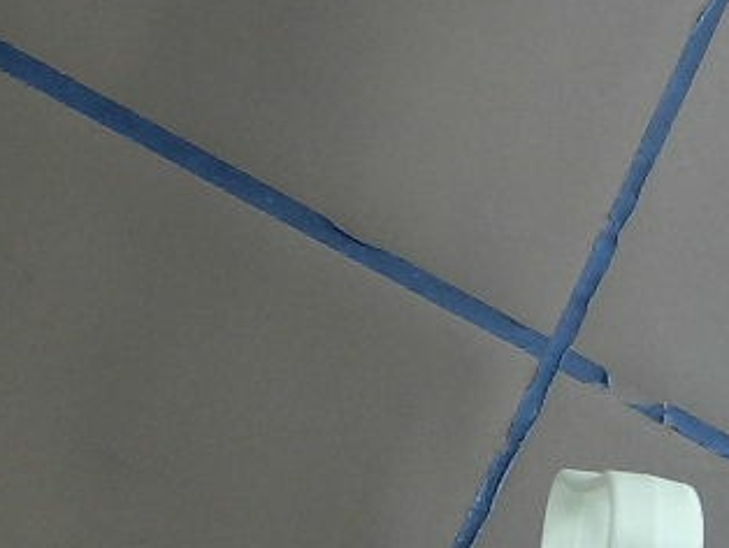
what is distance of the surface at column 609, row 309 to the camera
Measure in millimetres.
456 millimetres
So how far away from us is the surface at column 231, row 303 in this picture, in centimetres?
42.5 centimetres
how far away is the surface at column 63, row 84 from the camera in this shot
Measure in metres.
0.416 metres
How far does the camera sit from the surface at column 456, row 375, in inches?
17.4 inches
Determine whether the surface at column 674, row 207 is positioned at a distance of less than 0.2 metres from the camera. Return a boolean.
false
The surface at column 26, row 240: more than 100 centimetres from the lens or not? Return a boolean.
false
